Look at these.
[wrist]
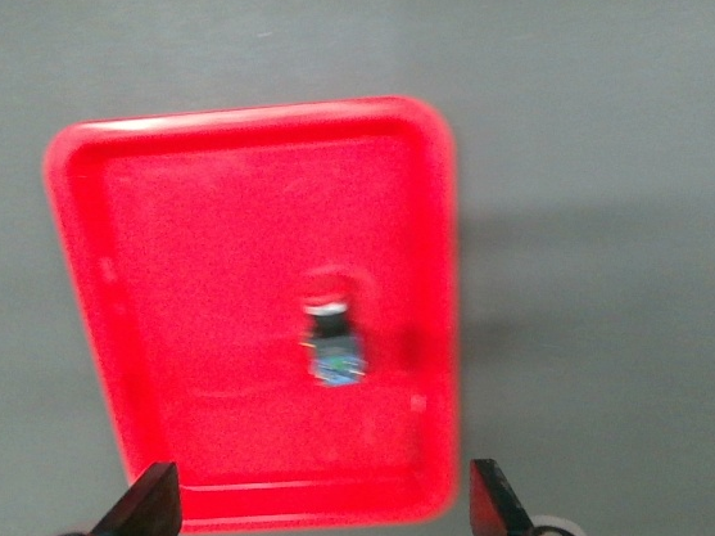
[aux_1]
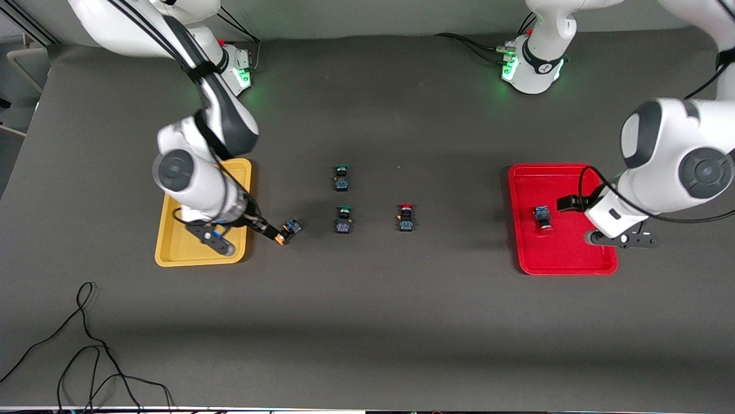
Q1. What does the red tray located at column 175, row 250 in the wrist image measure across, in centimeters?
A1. 27.0

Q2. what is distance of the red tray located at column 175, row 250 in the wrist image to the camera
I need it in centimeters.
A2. 36.5

